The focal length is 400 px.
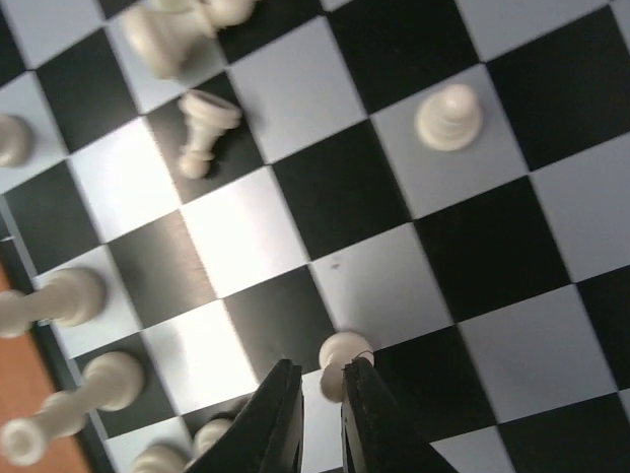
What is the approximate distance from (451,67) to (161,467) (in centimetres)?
15.1

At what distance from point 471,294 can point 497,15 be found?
74 mm

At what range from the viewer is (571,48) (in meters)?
0.10

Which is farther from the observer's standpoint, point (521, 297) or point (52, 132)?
point (52, 132)

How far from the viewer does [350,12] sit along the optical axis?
110 mm

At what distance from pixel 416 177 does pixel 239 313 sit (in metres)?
0.07

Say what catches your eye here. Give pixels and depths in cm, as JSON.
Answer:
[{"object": "white pawn", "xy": [342, 355], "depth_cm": 11.1}]

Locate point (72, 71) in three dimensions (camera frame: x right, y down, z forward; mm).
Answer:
(-79, -54, 129)

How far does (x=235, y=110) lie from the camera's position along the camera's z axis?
0.367 ft

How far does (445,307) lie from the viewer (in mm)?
112

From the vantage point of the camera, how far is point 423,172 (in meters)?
0.11

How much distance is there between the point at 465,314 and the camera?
0.11 meters

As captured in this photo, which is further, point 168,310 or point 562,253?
point 168,310

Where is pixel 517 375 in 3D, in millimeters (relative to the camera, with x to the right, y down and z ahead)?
(57, 39, 110)

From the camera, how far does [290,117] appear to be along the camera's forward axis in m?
0.12

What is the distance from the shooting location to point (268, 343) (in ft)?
0.41

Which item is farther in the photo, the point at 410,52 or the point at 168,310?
the point at 168,310

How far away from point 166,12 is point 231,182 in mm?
50
